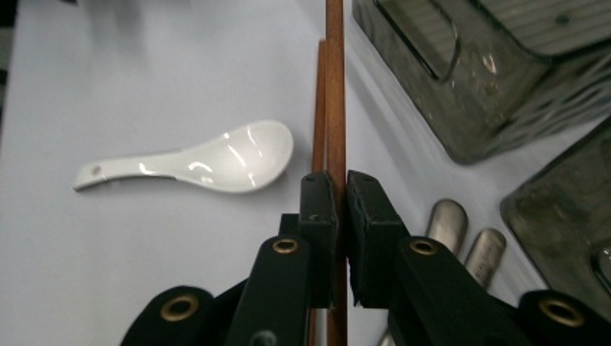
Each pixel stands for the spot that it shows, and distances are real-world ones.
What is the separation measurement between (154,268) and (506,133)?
187mm

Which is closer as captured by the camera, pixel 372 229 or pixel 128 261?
pixel 372 229

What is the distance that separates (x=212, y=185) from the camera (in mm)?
167

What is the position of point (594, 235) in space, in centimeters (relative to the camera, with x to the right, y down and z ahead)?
(10.2, 2.2, 11.0)

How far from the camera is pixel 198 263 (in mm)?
160

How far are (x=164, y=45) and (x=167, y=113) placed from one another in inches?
2.74

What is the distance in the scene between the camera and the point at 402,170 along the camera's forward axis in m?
0.174

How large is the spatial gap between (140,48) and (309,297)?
0.256 metres

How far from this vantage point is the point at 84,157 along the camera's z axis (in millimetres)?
198

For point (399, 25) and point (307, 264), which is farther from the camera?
point (399, 25)

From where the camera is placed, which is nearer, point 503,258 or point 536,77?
point 536,77

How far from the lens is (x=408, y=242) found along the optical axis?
0.228 feet

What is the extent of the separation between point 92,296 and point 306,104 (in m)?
0.158

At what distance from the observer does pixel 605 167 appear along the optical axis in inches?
3.90

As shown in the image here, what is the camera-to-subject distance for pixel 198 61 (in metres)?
0.231

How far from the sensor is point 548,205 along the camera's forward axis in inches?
4.93

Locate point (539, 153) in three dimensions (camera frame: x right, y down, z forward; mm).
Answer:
(129, -11, 171)
